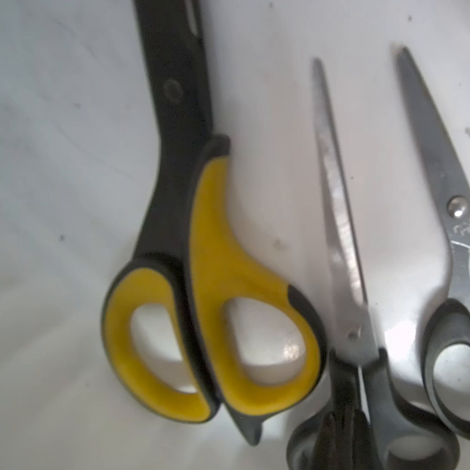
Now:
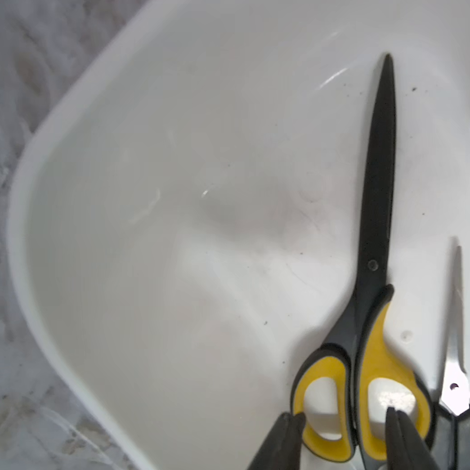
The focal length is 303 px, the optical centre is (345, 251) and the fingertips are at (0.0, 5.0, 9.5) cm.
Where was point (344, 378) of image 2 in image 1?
[174, 301]
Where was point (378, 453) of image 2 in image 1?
[254, 407]
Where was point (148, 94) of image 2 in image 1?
out of view
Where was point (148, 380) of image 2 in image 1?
out of view
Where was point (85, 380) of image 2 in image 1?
out of view
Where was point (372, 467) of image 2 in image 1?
[249, 425]
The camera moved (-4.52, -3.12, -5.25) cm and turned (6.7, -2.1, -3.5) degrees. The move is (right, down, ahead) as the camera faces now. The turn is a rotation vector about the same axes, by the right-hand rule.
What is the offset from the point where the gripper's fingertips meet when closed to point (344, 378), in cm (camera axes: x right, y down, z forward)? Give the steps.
Same point in image 1: (174, 301)
Lens distortion: small
Corrected for the turn = (174, 301) rotated by (-6.7, 2.1, 3.5) degrees = (181, 326)
Disparity in x = 181 - 344 = -163 px
Pixels from centre = 181 - 345 = -164 px
Depth = (focal length * move right - pixels from centre * move ahead) / disparity = (303 * (-4.52) - (-164) * (-5.25)) / (-163) = (-1369.56 - 861) / (-163) = -2230.56 / (-163) = 13.7 cm
Right of the camera ≈ 0.0 cm
Down from the camera ≈ 5.4 cm
From the fingertips = (right, down, depth) - fingertips = (0.0, 5.4, 13.7) - (0.0, 5.0, 9.5) = (0.0, 0.4, 4.2) cm
If I closed now, would that point be between the fingertips? no
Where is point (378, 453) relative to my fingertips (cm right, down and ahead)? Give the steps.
Same point in image 1: (254, 407)
Lens distortion: small
Corrected for the turn = (254, 407) rotated by (-6.7, 2.1, 3.5) degrees = (249, 447)
Disparity in x = 249 - 378 = -129 px
Pixels from centre = 249 - 345 = -96 px
Depth = (focal length * move right - pixels from centre * move ahead) / disparity = (303 * (-4.52) - (-96) * (-5.25)) / (-129) = (-1369.56 - 504) / (-129) = -1873.56 / (-129) = 14.5 cm
Right of the camera ≈ 1.6 cm
Down from the camera ≈ 9.1 cm
From the fingertips = (right, down, depth) - fingertips = (1.6, 9.1, 14.5) - (0.0, 5.0, 9.5) = (1.6, 4.1, 5.0) cm
If I closed now, would that point be between the fingertips? no
